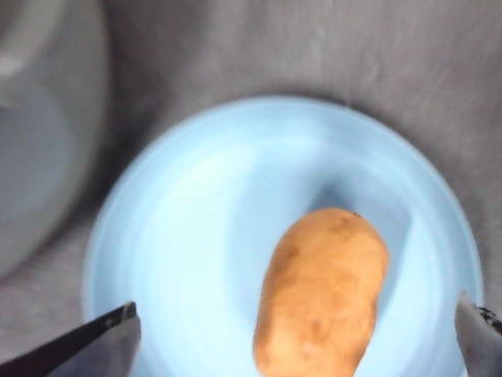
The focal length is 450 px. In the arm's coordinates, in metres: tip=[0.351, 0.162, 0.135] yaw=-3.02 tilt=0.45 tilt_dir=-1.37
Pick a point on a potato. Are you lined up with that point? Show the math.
Potato: at (324, 281)
Where the gripper would land: (305, 296)
Error right in the picture ≈ 0.008 m
Error up in the picture ≈ 0.007 m
Picture right, in the arm's axes = (cos(yaw), sin(yaw)) = (cos(-3.02), sin(-3.02)) = (-0.993, -0.121)
Picture up, in the arm's axes = (-sin(yaw), cos(yaw)) = (0.121, -0.993)
Move = error right * picture right + error up * picture up = 0.008 * (-0.993, -0.121) + 0.007 * (0.121, -0.993) = (-0.007, -0.008) m
Target = tip + move = (0.351, 0.162) + (-0.007, -0.008) = (0.344, 0.154) m
Distance to move = sqrt((-0.007)^2 + (-0.008)^2) = 0.011 m
Lined up (within 0.02 m)? 0.011 < 0.02, so yes
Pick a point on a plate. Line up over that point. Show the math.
Plate: at (193, 220)
Where the gripper would land: (305, 296)
Error right in the picture ≈ -0.064 m
Error up in the picture ≈ 0.038 m
Picture right, in the arm's axes = (cos(yaw), sin(yaw)) = (cos(-3.02), sin(-3.02)) = (-0.993, -0.121)
Picture up, in the arm's axes = (-sin(yaw), cos(yaw)) = (0.121, -0.993)
Move = error right * picture right + error up * picture up = -0.064 * (-0.993, -0.121) + 0.038 * (0.121, -0.993) = (0.068, -0.030) m
Target = tip + move = (0.351, 0.162) + (0.068, -0.030) = (0.419, 0.132) m
Distance to move = sqrt(0.068^2 + (-0.030)^2) = 0.074 m
Lined up already (within 0.02 m)? 0.074 >= 0.02, so no
